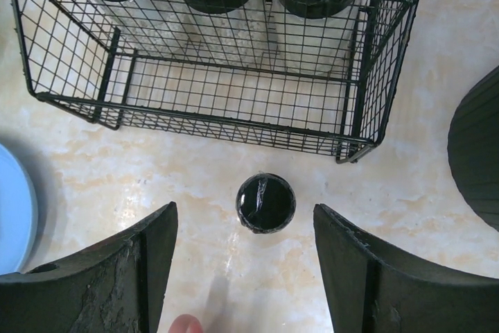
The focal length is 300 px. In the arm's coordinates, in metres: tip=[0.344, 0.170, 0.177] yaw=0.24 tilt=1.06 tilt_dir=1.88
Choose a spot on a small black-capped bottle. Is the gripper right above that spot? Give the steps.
Small black-capped bottle: pixel (266, 203)
Going straight down, the gripper lands at: (256, 214)
Gap right in the image ≈ 0.007 m
Gap up in the image ≈ 0.008 m
Image right, in the arm's axes = (cos(yaw), sin(yaw)) = (cos(0.24), sin(0.24)) = (0.971, 0.238)
Image up, in the arm's axes = (-sin(yaw), cos(yaw)) = (-0.238, 0.971)
Move = gap right · image right + gap up · image up = 0.007 · (0.971, 0.238) + 0.008 · (-0.238, 0.971) = (0.005, 0.009) m
New position = tip + move = (0.344, 0.170) + (0.005, 0.009) = (0.349, 0.179) m
Length of the move = √(0.005² + 0.009²) = 0.010 m
Lined up (within 0.02 m)? 0.010 < 0.02, so yes
